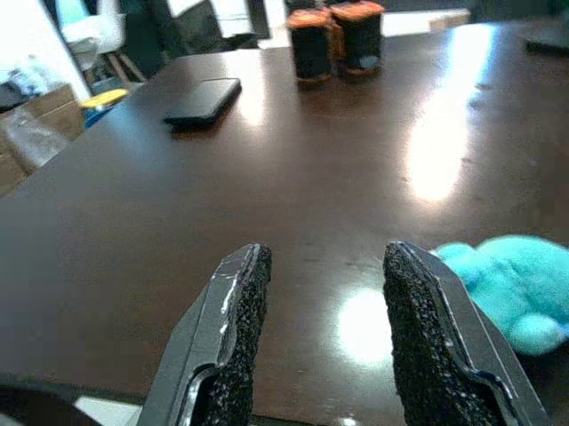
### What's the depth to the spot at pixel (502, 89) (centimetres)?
45.4

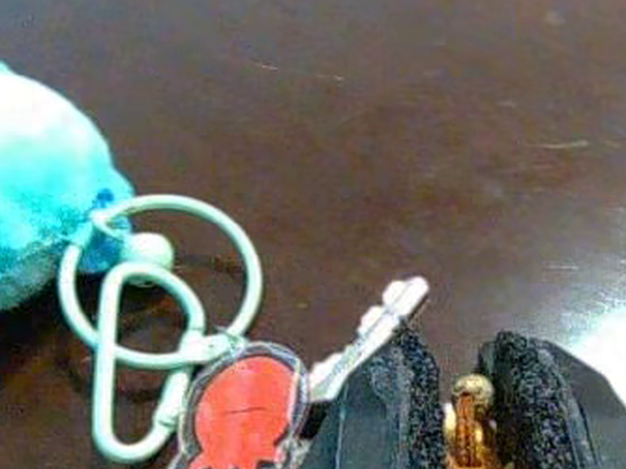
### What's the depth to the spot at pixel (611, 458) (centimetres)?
7.7

